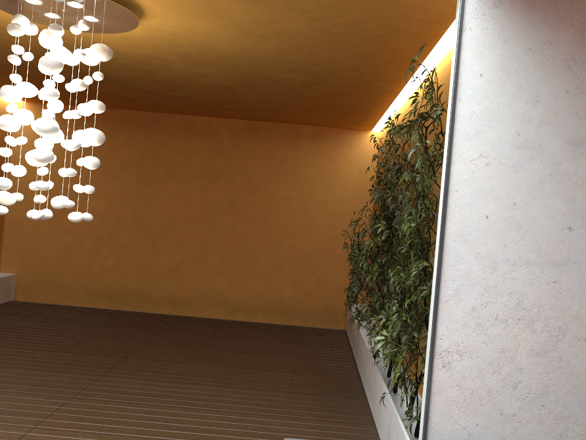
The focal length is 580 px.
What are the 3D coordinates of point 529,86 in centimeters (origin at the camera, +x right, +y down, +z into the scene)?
(122, -69, 298)

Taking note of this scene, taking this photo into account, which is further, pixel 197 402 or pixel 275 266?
pixel 275 266

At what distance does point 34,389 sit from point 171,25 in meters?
3.20

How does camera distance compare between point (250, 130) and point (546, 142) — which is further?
point (250, 130)

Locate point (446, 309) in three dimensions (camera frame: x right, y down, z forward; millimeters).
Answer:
(795, 462, 3003)

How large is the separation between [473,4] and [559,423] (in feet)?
7.24

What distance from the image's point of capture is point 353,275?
495 centimetres

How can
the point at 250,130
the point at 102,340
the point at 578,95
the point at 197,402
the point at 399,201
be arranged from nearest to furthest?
1. the point at 578,95
2. the point at 399,201
3. the point at 197,402
4. the point at 102,340
5. the point at 250,130

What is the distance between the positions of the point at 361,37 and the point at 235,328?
4.97m

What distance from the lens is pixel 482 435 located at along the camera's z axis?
301 cm

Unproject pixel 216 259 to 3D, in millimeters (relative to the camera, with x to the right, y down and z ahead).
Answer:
(-1153, 591, 8772)

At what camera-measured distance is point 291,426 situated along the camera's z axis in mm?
4586

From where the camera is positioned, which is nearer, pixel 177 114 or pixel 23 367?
pixel 23 367

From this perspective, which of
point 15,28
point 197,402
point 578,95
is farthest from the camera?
point 197,402

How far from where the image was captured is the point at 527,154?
117 inches

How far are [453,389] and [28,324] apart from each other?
235 inches

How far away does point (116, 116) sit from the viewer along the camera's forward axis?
28.8 ft

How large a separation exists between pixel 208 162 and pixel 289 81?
3157 millimetres

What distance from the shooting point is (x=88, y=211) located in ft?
28.9

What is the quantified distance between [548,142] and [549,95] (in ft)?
0.79

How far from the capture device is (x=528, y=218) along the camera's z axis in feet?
9.80

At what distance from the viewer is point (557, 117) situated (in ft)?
9.77

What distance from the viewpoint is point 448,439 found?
9.88 feet
